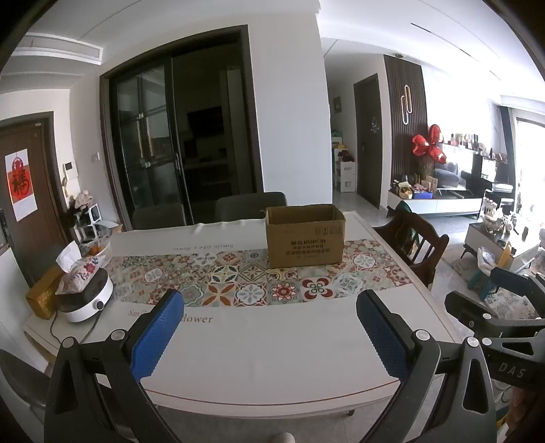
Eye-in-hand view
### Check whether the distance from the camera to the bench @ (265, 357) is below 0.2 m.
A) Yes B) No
B

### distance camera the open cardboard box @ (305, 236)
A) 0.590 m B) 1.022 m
A

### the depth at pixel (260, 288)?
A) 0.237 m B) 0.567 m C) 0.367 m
B

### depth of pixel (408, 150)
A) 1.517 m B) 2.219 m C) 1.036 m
B

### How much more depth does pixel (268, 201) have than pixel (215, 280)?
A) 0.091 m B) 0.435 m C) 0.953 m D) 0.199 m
B

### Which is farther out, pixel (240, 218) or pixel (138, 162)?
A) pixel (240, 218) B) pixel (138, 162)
B

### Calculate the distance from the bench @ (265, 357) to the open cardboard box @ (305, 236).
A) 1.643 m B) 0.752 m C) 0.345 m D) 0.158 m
C

